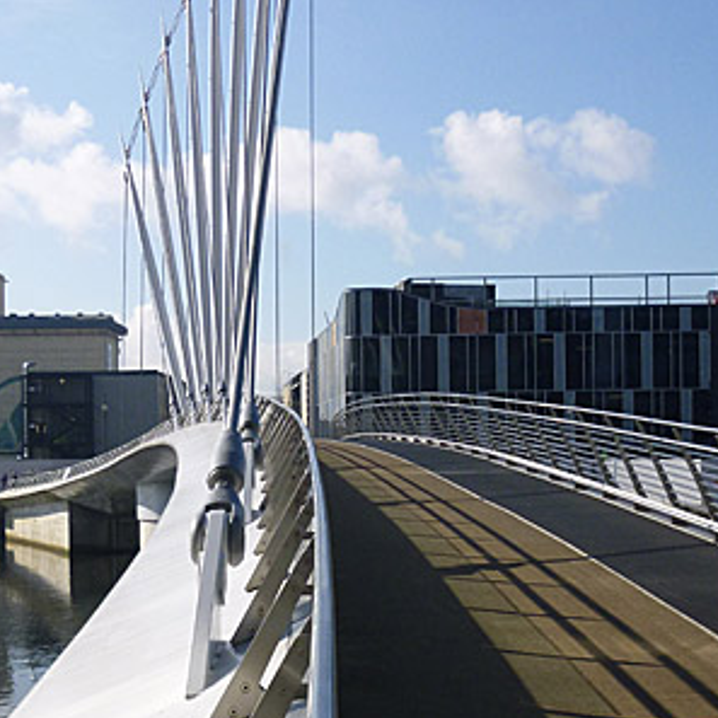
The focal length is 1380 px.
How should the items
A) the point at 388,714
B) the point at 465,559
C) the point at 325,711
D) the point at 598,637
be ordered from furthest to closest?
the point at 465,559
the point at 598,637
the point at 388,714
the point at 325,711

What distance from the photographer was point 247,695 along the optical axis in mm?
7409

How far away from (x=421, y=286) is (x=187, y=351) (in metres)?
36.1

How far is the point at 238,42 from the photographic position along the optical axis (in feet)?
72.3

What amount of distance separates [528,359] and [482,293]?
12.9 ft

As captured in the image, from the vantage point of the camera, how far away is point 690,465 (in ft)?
56.8

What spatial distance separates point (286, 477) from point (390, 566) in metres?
1.65

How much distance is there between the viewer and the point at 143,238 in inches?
1602

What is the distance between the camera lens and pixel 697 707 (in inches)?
306

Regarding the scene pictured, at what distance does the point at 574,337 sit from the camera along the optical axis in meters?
64.2

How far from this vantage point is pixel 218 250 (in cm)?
2224

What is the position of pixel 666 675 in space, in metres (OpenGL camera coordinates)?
(1.97, -2.03, -8.63)

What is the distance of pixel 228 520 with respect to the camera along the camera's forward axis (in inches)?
416

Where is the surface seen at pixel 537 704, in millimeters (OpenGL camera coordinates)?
(1035, -2008, -7834)

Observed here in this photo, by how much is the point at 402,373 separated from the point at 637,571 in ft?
167

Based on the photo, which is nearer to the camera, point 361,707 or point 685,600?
point 361,707

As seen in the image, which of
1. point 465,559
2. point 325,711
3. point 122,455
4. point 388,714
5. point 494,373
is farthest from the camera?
point 494,373

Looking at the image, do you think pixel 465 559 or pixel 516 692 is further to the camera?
pixel 465 559

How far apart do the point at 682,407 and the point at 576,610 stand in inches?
2130

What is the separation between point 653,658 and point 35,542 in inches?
2629

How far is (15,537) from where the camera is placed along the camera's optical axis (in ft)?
249

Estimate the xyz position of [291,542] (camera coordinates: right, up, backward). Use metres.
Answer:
(-0.44, -1.19, -8.94)

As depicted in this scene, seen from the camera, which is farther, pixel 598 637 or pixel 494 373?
pixel 494 373
